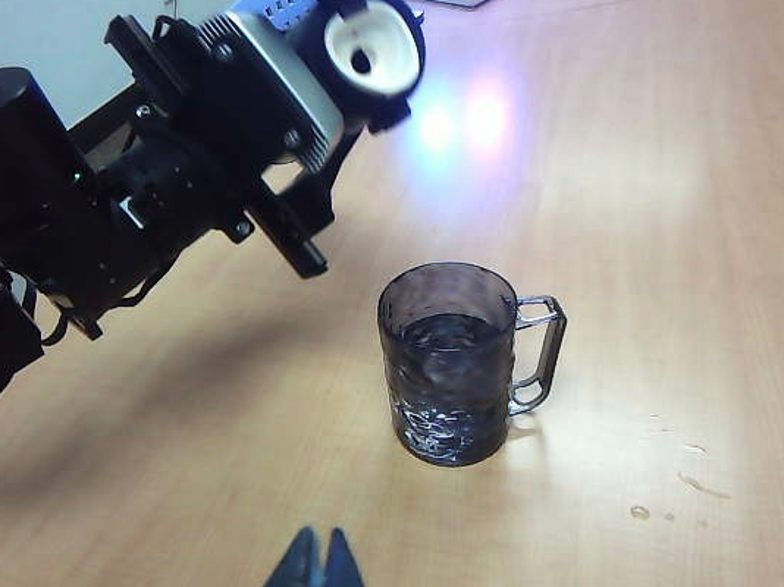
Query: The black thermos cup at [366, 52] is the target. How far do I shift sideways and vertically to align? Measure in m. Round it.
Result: Right by 0.01 metres, up by 0.05 metres
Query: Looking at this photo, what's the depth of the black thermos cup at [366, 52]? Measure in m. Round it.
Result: 0.32 metres
